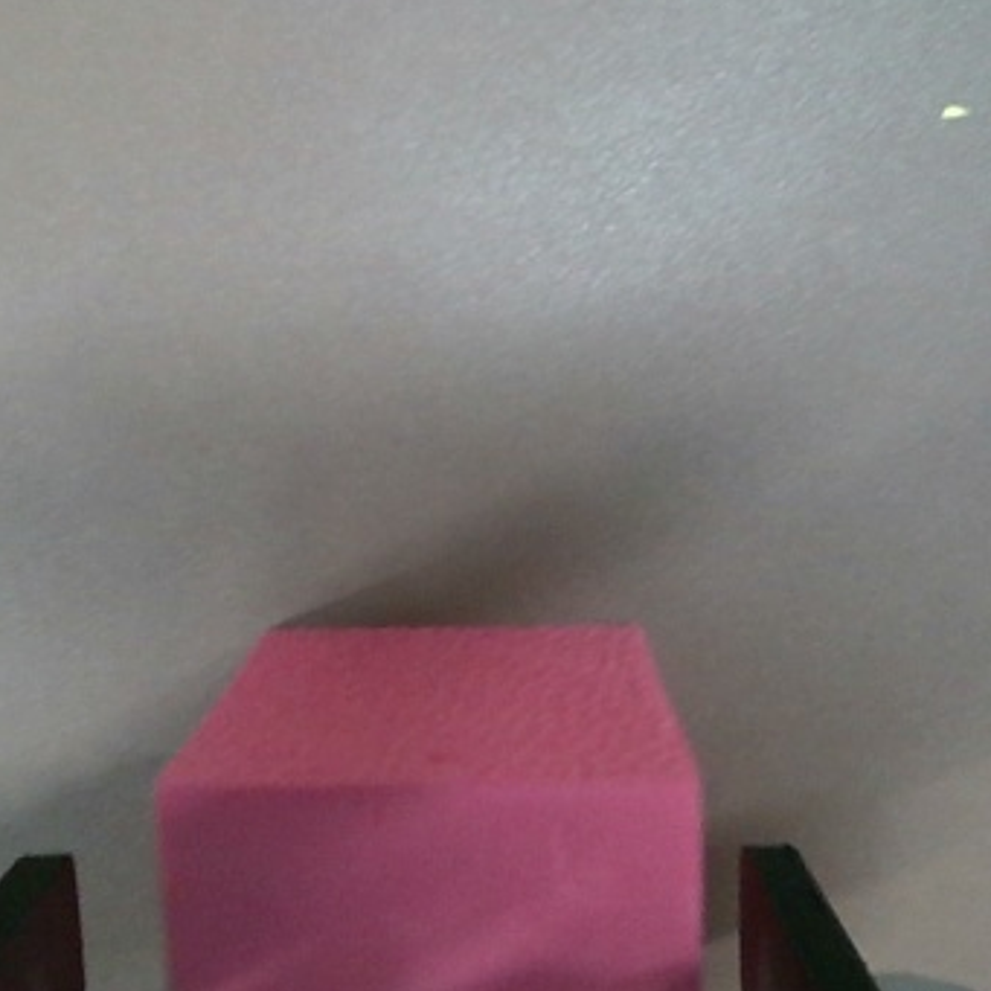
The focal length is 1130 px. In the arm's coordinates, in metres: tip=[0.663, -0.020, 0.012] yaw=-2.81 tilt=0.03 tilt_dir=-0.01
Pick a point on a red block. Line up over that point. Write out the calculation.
Red block: at (428, 902)
Where the gripper would land: (412, 864)
Offset right in the image ≈ 0.006 m
Offset up in the image ≈ 0.016 m, after correcting for the viewing angle (in raw pixels, the point is below the landing spot)
Image right, in the arm's axes = (cos(yaw), sin(yaw)) = (cos(-2.81), sin(-2.81)) = (-0.946, -0.326)
Image up, in the arm's axes = (-sin(yaw), cos(yaw)) = (0.326, -0.946)
Move = offset right * image right + offset up * image up = 0.006 * (-0.946, -0.326) + 0.016 * (0.326, -0.946) = (0.000, -0.017) m
Goal = tip + move = (0.663, -0.020) + (0.000, -0.017) = (0.663, -0.037) m
Length of the move = sqrt(0.000^2 + (-0.017)^2) = 0.017 m
Lined up before moving (within 0.02 m)? 0.017 < 0.02, so yes
